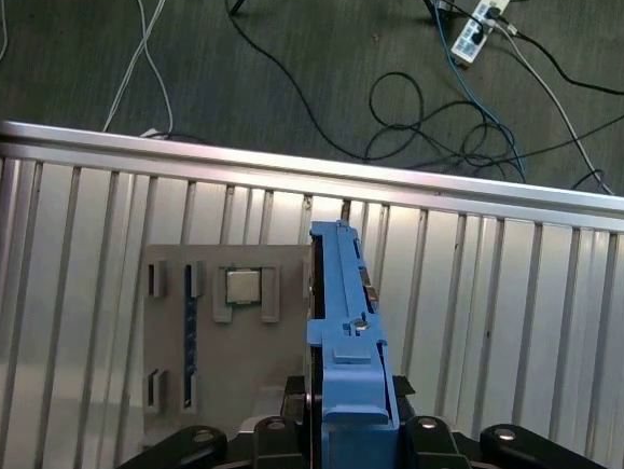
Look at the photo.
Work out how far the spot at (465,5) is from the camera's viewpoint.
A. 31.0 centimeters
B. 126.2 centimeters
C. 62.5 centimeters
B. 126.2 centimeters
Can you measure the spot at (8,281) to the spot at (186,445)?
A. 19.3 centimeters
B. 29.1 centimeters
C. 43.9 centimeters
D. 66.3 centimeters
C. 43.9 centimeters
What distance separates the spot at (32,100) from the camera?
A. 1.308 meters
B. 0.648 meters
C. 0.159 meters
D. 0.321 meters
A. 1.308 meters
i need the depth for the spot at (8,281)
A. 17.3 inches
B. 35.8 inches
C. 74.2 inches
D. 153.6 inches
A. 17.3 inches
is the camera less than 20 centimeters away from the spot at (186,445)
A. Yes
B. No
A. Yes
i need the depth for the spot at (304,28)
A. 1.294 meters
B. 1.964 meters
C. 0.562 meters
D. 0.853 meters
A. 1.294 meters
